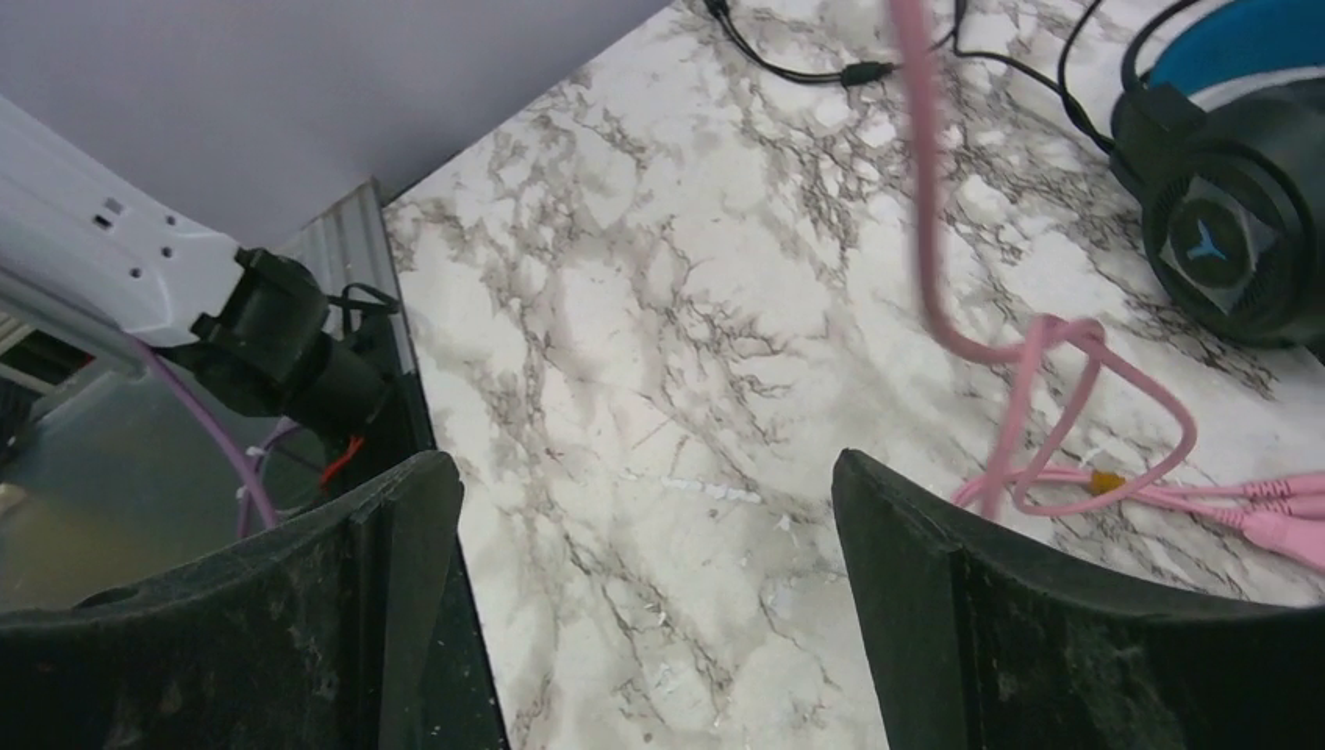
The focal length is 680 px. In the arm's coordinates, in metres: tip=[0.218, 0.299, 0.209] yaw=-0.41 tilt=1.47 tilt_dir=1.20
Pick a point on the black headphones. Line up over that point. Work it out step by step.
Black headphones: at (1221, 167)
Where the gripper would land: (823, 651)
Offset right in the image ≈ 0.183 m
Offset up in the image ≈ 0.135 m
Image right, in the arm's axes = (cos(yaw), sin(yaw)) = (cos(-0.41), sin(-0.41)) = (0.917, -0.399)
Image up, in the arm's axes = (-sin(yaw), cos(yaw)) = (0.399, 0.917)
Move = offset right · image right + offset up · image up = 0.183 · (0.917, -0.399) + 0.135 · (0.399, 0.917) = (0.222, 0.051) m
Goal = tip + move = (0.218, 0.299) + (0.222, 0.051) = (0.440, 0.350) m
Length of the move = √(0.222² + 0.051²) = 0.228 m
Lined up already (within 0.02 m)? 0.228 ≥ 0.02, so no
